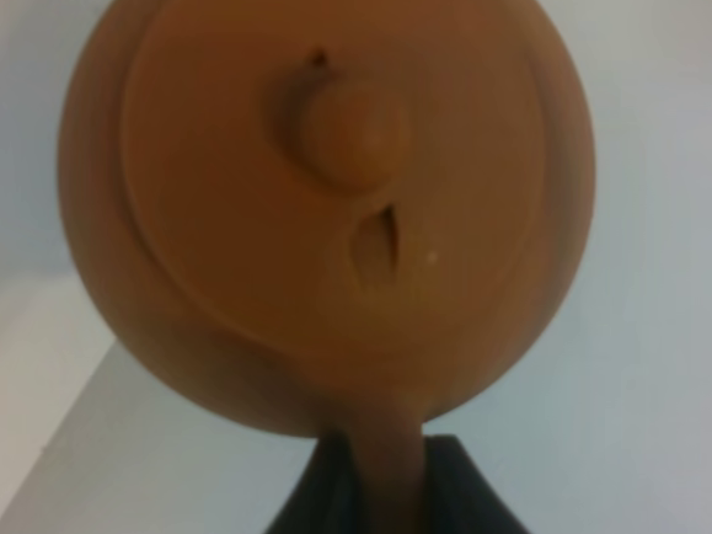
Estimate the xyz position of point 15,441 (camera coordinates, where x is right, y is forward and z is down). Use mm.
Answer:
(-129, 287, 66)

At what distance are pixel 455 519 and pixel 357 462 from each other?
21mm

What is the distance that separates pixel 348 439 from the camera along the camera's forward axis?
11.1cm

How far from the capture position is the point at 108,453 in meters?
0.34

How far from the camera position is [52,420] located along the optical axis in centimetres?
30.3

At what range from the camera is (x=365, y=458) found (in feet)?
0.35

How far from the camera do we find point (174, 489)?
1.134 feet

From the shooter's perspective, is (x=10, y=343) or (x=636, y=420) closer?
(x=10, y=343)

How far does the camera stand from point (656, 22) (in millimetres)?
330

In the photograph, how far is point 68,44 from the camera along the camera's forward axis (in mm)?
203

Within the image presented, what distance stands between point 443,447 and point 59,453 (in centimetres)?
26.3

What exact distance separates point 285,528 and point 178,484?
27.6 cm

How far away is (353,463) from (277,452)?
9.52 inches

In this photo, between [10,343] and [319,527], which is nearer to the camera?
[319,527]

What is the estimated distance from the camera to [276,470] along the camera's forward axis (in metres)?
0.34

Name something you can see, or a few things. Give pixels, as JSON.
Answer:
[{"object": "teapot", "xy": [337, 191]}]

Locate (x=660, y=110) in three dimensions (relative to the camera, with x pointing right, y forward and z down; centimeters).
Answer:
(13.8, 34.2, -7.1)

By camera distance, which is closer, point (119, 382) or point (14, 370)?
point (14, 370)
